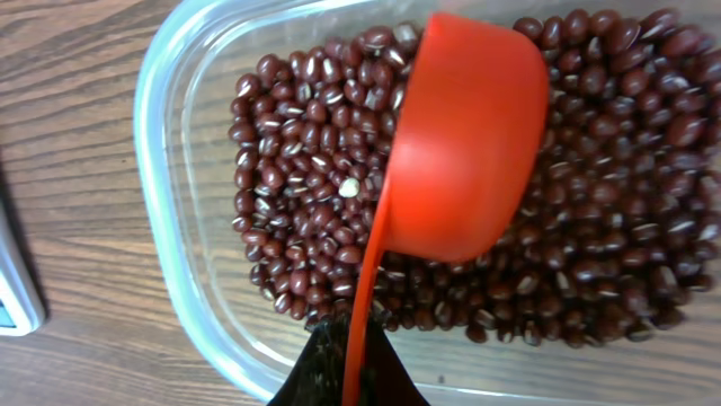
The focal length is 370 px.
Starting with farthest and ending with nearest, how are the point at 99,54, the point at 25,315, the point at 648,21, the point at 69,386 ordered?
the point at 69,386, the point at 25,315, the point at 99,54, the point at 648,21

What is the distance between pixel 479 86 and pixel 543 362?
5.09 inches

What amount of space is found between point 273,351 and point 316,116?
13.6 centimetres

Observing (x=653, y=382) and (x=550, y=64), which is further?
(x=653, y=382)

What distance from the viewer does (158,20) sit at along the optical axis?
164 millimetres

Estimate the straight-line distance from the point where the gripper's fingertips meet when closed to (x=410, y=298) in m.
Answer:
0.031

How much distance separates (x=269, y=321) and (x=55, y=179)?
14.8 centimetres

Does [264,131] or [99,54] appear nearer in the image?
[264,131]

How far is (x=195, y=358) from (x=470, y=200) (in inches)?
7.77

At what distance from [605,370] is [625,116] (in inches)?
4.34

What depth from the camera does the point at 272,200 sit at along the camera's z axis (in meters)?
0.128

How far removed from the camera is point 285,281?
126 mm

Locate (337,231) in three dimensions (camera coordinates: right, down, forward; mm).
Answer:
(-7, 10, 120)

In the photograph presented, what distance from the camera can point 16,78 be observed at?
0.195 meters

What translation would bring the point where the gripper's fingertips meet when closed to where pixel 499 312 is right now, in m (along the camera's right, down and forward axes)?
(0.044, -0.001, 0.016)

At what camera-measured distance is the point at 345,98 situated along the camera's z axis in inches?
4.68

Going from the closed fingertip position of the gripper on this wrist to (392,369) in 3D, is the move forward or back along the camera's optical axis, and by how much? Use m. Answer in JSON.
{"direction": "back", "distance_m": 0.029}

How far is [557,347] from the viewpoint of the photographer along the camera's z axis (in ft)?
0.504

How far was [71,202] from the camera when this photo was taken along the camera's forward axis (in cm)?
20.8

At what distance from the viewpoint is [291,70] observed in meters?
0.124

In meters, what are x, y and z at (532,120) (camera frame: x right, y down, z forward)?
(0.043, -0.020, 0.090)

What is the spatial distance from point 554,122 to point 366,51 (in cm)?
6.1

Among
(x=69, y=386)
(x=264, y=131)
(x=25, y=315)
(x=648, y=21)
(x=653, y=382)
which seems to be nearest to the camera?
(x=648, y=21)

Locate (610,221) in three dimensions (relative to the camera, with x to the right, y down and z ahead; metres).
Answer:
(0.071, 0.006, 0.103)

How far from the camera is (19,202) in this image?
0.718 ft

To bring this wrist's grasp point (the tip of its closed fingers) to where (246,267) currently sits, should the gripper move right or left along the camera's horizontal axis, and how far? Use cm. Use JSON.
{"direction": "left", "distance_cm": 5.6}

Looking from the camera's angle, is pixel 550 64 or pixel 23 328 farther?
pixel 23 328
